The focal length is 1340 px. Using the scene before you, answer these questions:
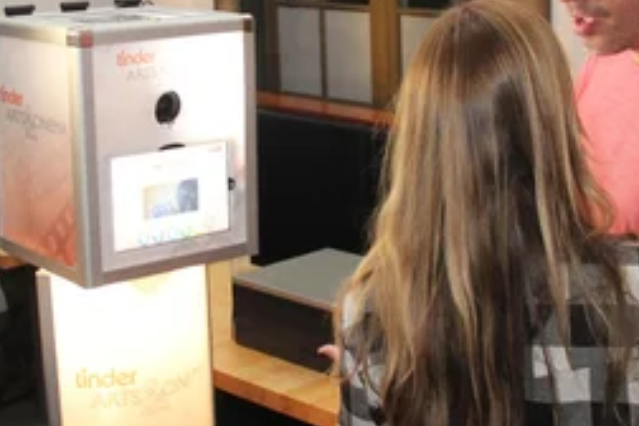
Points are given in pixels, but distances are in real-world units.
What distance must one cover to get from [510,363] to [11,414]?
3628 mm

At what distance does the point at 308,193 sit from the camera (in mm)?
4943

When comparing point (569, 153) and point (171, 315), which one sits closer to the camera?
point (569, 153)

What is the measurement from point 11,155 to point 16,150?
0.09ft

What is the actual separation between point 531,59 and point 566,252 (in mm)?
199

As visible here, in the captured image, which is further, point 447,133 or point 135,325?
point 135,325

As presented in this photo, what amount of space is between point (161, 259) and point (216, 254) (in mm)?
122

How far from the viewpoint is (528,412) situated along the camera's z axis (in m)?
1.41

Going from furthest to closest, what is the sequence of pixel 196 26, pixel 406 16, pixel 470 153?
pixel 406 16, pixel 196 26, pixel 470 153

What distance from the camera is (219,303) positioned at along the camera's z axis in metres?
3.46

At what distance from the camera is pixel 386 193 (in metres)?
1.55

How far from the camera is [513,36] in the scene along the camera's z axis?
4.55 ft

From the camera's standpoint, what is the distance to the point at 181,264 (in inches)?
94.8

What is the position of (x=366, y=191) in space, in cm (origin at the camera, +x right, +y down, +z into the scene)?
(16, -8, 469)

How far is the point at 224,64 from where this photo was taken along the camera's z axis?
240 cm

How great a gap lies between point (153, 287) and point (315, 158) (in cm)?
244

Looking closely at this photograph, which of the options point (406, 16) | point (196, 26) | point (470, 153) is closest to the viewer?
point (470, 153)

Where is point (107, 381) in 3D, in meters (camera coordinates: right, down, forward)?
(-0.39, 0.31, 2.51)

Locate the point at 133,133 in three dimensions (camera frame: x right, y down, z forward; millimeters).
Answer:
(-319, -136, 2287)

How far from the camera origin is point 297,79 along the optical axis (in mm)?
5783

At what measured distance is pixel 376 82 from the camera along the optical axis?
5.36 m

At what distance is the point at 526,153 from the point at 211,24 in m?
1.09
